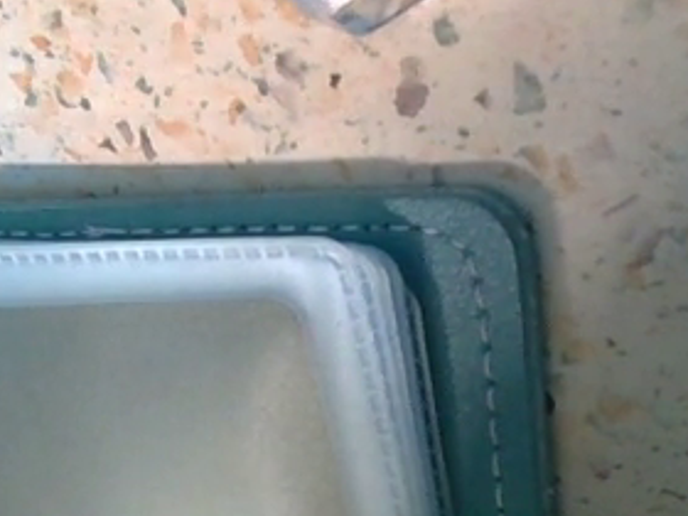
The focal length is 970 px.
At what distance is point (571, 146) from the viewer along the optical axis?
7.2 centimetres

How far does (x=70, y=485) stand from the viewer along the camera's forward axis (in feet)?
0.343

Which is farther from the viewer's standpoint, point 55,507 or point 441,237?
point 55,507

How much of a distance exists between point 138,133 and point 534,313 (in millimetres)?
41

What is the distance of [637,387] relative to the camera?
0.244 feet

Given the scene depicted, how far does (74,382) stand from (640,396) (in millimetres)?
55

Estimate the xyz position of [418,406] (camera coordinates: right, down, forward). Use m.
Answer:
(0.006, 0.012, 0.080)

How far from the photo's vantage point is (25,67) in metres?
0.098

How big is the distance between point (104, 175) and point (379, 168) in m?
0.030

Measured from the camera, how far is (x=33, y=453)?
0.347ft

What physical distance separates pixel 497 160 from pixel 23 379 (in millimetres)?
56

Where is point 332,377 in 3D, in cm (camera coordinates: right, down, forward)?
(-0.1, 1.0, 8.3)

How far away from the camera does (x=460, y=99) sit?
0.075 meters

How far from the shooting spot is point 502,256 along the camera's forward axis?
75mm

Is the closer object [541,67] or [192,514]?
[541,67]

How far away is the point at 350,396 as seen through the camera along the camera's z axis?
0.082 meters

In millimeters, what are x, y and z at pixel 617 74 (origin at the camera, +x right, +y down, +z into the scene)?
(20, -13, 68)

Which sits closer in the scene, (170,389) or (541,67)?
(541,67)

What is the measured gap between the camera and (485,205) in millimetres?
76

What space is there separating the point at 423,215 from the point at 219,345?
0.023 meters

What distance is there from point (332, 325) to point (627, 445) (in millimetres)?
26
